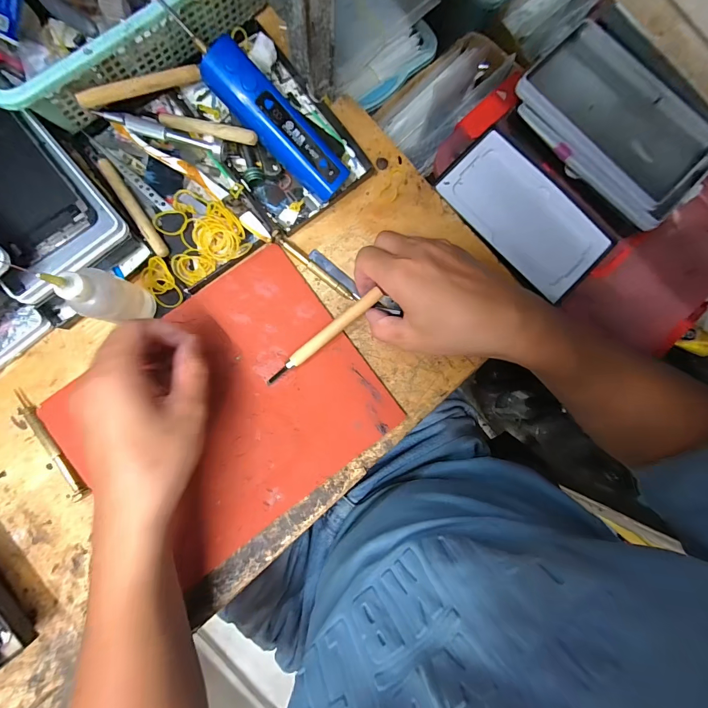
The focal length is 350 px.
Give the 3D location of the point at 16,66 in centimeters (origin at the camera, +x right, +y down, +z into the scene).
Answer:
(-27.2, -23.2, 28.2)

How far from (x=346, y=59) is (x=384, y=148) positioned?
0.185 m

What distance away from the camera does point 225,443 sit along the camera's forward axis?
1.018 ft

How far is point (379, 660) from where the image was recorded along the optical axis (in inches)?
10.64

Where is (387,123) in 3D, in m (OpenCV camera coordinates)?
(0.042, -0.288, 0.437)

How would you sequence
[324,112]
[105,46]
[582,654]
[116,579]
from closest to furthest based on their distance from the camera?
1. [582,654]
2. [116,579]
3. [105,46]
4. [324,112]

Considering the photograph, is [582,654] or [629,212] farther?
[629,212]

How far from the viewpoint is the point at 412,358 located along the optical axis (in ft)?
1.081

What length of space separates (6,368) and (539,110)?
1.789 ft

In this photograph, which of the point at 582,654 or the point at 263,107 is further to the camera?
the point at 263,107

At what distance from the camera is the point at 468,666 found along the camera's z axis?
0.229 meters

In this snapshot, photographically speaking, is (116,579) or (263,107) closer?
(116,579)

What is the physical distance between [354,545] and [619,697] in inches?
9.44

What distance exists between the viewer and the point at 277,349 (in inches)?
12.55

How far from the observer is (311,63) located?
299 mm

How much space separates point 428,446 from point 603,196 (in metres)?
0.339

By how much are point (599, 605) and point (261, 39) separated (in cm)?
48.4

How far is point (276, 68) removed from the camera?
0.330 meters

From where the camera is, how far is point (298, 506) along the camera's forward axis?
0.315 meters

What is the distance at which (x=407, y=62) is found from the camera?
0.441 metres

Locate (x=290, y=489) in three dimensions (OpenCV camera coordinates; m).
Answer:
(-0.057, 0.122, 0.314)

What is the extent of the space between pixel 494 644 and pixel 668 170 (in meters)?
0.438

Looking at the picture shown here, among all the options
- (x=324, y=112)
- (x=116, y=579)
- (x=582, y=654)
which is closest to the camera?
(x=582, y=654)
